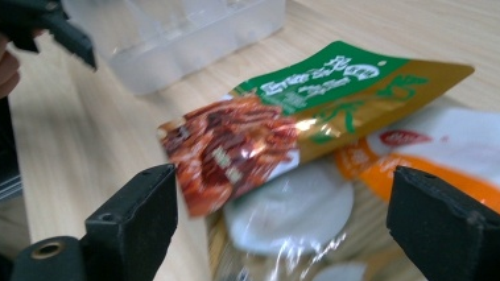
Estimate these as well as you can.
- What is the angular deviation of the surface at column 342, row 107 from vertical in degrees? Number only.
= 70
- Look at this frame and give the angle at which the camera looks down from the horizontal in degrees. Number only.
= 47
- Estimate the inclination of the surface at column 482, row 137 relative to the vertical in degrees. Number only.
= 54
